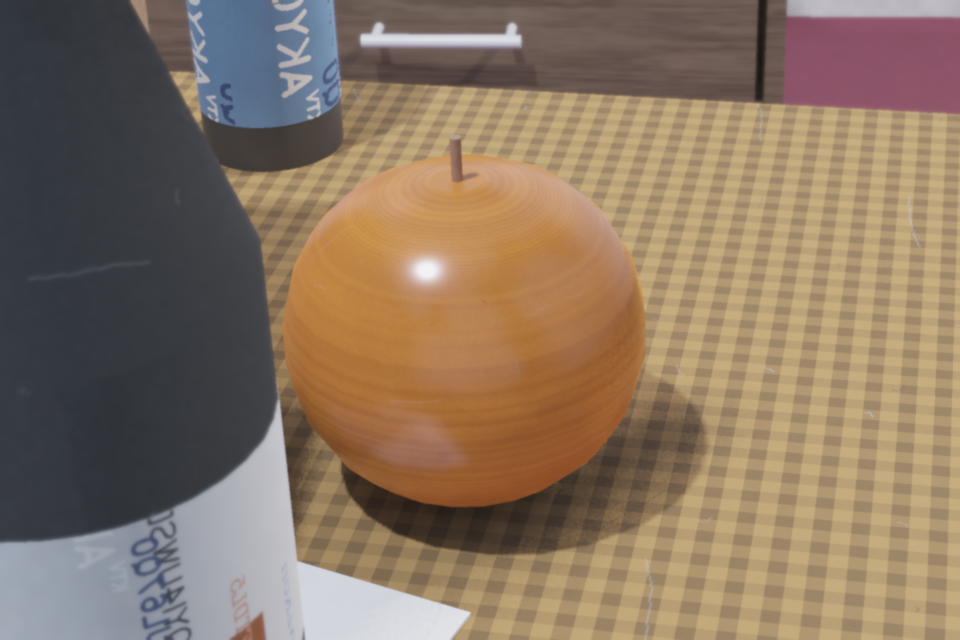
In the real scene, pixel [906, 62] and pixel [799, 38] are separated by 158 millimeters, point to point.
The range from the camera to pixel [502, 189] is 422 millimeters.
Pixel [75, 349] lies at roughly 239 millimeters from the camera.
Between pixel [491, 142] and pixel [61, 350], the one more in the foreground is pixel [61, 350].
Pixel [799, 38] is at a depth of 2656 millimeters.
Measured in 3D, the distance from pixel [75, 349] to pixel [502, 189] is 193 millimeters.
The z-distance from the camera to pixel [906, 62] is 2573 millimeters.
Pixel [273, 481] appears at a camera distance of 274 millimeters.
